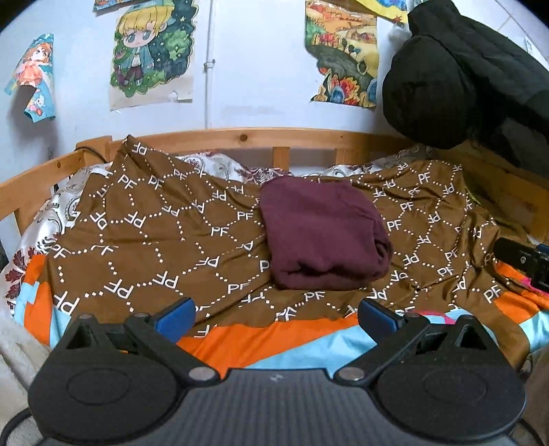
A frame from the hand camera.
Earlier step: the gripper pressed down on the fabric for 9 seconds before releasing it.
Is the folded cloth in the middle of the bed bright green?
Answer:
No, the folded cloth in the middle of the bed is dark maroon.
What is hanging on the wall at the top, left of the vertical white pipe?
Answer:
A poster of a blond cartoon character
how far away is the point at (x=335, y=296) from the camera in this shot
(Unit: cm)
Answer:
approx. 34.9 centimeters
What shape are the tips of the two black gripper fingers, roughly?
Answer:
Flat and angular, like wedges
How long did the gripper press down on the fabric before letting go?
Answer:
It pressed down on the fabric for 9 seconds.
